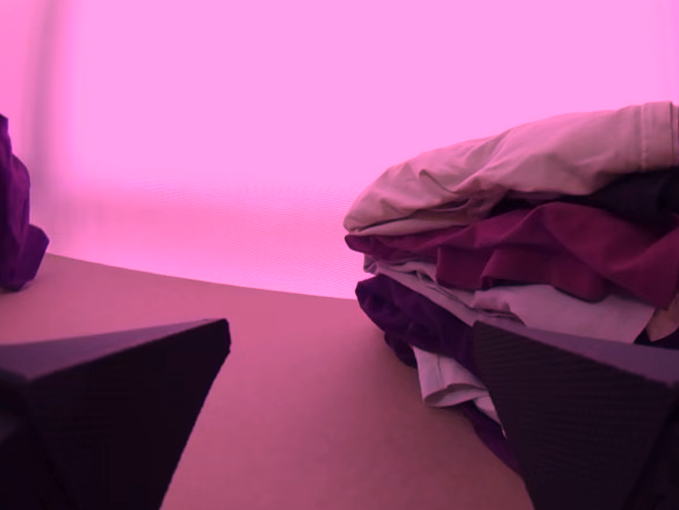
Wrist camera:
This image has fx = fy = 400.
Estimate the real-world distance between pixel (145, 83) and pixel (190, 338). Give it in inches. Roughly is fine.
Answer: 29
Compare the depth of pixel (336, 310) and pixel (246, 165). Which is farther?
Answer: pixel (246, 165)
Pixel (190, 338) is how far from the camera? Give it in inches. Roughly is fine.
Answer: 3
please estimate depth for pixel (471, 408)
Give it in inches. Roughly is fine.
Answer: 12
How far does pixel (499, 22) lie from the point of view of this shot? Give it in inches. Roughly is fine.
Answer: 21
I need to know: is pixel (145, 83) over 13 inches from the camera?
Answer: yes
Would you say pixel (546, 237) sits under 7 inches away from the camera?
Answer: no
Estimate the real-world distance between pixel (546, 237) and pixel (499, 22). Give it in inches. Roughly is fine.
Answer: 19
